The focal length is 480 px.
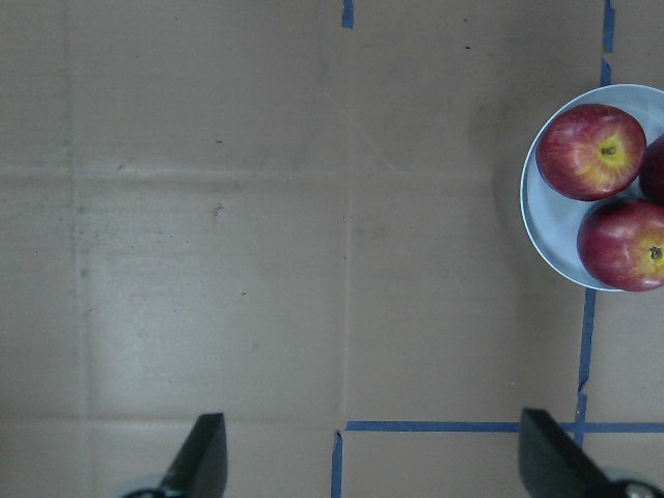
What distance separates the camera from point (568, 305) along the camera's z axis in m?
0.456

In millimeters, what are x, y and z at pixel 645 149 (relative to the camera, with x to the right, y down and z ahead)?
(246, -79, 377)

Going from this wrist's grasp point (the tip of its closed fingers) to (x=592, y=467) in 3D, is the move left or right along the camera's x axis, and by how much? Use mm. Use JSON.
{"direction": "right", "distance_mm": 49}

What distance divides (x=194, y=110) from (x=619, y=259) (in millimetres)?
380

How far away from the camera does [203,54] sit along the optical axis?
0.428 m

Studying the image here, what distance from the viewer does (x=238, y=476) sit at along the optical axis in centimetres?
47.2

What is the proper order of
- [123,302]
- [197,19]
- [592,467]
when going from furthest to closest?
[123,302], [197,19], [592,467]

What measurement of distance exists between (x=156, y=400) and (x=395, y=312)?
245mm

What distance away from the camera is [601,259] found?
396mm

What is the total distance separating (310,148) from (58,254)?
0.253 meters

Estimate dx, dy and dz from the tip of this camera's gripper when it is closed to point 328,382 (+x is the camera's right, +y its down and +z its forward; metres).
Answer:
(-0.017, 0.069, 0.302)

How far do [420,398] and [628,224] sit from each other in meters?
0.237

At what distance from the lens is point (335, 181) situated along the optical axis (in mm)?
442

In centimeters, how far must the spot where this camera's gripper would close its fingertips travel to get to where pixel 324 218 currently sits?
29.9

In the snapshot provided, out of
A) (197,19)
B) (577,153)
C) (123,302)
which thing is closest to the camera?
(577,153)

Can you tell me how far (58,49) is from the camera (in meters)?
0.425

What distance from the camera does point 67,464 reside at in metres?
0.468

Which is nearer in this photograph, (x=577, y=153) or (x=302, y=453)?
(x=577, y=153)

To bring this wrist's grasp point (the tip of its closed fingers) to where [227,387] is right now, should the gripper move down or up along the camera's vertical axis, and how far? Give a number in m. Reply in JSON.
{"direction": "down", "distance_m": 0.073}

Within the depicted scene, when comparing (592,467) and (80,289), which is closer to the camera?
(592,467)

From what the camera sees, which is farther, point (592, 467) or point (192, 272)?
point (192, 272)

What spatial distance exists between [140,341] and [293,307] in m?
0.148

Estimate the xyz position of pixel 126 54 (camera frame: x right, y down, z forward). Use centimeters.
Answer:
(-18.4, -17.4, 42.7)

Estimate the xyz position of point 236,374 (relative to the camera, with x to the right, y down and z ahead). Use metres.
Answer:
(-0.093, 0.118, 0.461)

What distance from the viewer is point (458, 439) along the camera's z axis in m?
0.470

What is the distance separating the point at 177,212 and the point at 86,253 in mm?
94

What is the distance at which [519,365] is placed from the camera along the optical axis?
0.462m
